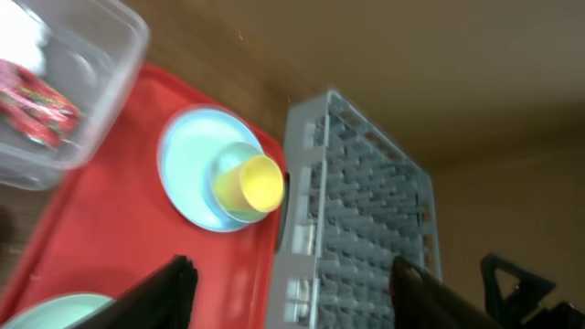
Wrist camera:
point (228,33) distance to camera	0.55 metres
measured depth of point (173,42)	0.46 metres
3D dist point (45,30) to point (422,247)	0.84 metres
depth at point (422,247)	0.77 metres
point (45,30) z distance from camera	0.33 metres
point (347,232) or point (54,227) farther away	point (347,232)
